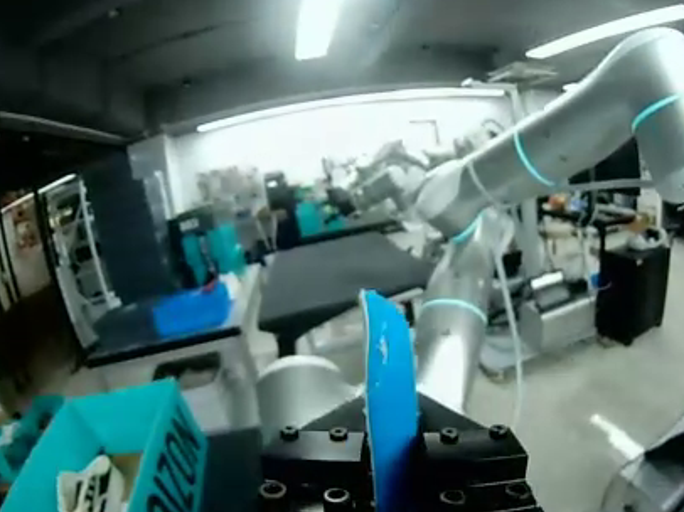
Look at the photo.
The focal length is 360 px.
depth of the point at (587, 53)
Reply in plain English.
The point at (587, 53) sits about 11.4 ft away.
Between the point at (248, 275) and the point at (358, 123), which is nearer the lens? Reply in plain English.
The point at (248, 275) sits closer.
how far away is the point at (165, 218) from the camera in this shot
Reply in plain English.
5.5 ft, roughly.
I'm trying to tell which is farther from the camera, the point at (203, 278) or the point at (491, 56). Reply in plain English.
Looks like the point at (491, 56).
